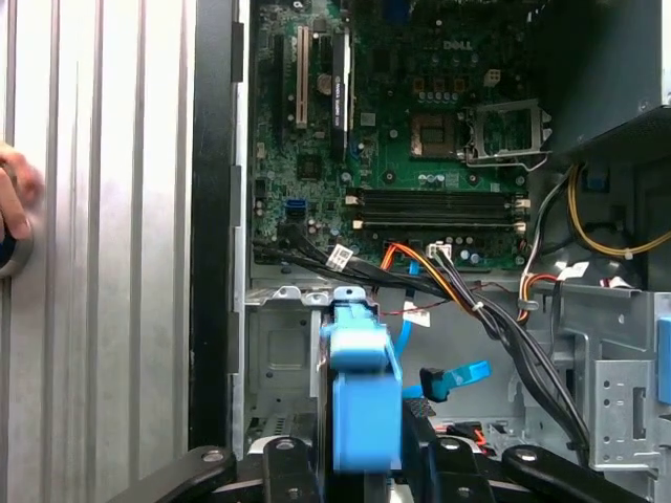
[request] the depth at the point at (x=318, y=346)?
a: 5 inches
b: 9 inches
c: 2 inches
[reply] b
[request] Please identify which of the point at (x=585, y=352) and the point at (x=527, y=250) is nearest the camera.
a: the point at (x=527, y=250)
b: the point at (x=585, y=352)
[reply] b
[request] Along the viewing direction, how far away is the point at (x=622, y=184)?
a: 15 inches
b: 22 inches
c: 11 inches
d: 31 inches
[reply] a
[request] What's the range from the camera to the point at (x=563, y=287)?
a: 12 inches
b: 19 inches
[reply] a
